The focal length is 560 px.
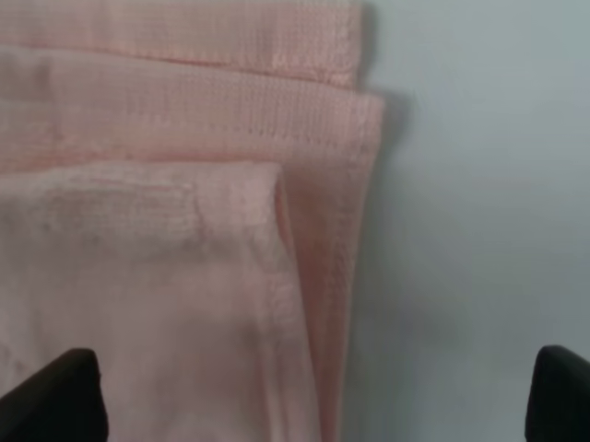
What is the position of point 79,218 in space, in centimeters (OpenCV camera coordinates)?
(-5.2, -0.1, 13.4)

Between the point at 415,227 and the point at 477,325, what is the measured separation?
1.33 inches

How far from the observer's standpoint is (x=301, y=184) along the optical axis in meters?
0.143

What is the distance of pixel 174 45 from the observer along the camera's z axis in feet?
0.445

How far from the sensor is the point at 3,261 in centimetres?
14.6

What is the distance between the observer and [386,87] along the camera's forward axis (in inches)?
5.37

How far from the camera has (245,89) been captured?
137mm

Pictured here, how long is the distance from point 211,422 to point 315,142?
8.1cm

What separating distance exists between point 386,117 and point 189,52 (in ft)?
0.165

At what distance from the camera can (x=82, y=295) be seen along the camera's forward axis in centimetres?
14.9

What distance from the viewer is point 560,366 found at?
0.100 meters

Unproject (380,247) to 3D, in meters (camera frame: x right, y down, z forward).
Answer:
(0.022, 0.006, 0.150)

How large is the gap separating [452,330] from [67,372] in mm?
101

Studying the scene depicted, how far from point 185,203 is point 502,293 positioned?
8.7 centimetres

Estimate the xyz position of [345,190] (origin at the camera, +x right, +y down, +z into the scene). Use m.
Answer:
(0.012, -0.009, 0.144)

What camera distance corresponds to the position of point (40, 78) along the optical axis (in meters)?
0.140

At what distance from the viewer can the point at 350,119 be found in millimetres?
137

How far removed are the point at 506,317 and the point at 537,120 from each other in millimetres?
53
